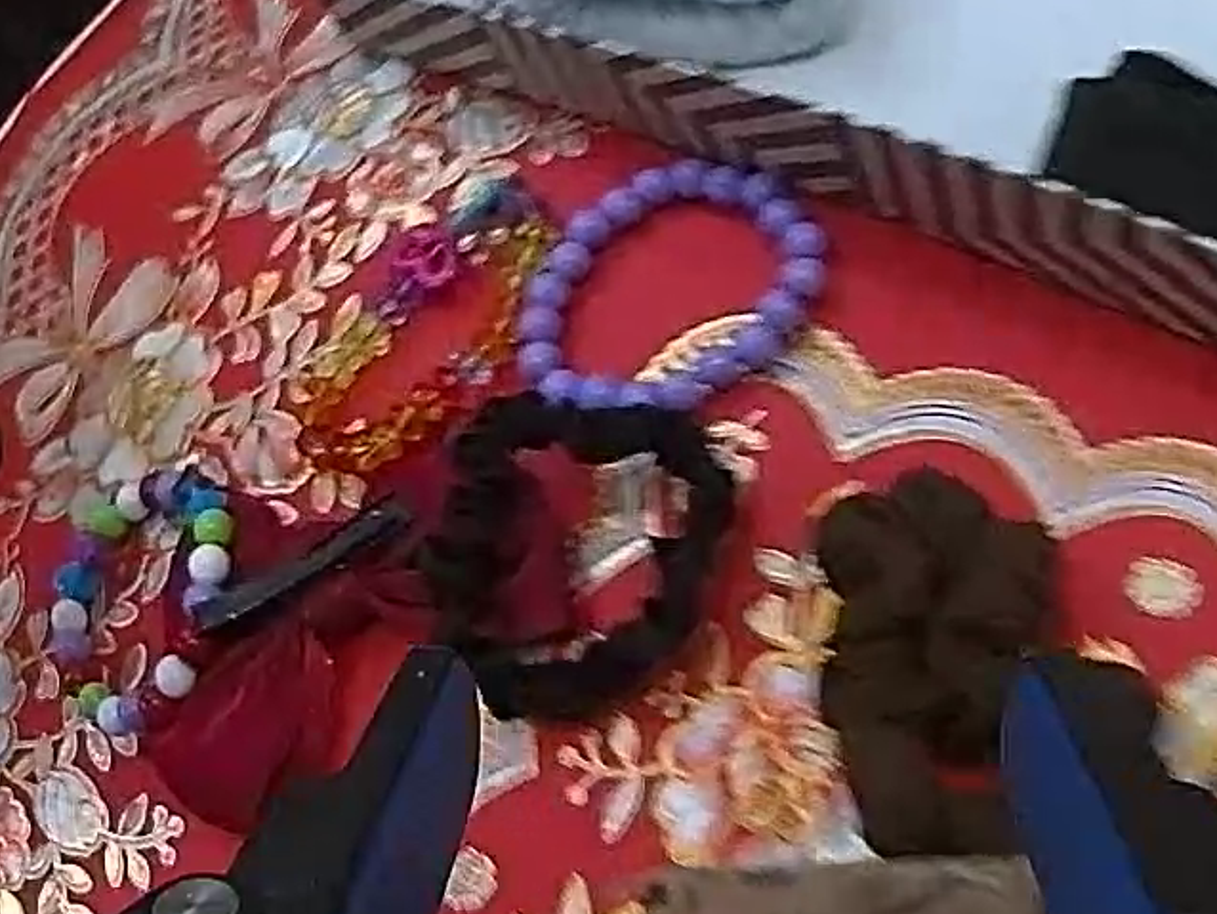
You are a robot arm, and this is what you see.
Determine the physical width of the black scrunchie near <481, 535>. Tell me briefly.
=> Somewhere near 5.5 centimeters.
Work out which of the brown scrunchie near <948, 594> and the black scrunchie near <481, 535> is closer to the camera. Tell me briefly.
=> The brown scrunchie is closer to the camera.
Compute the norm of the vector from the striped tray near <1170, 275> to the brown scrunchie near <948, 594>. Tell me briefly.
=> I get 7.4 centimeters.
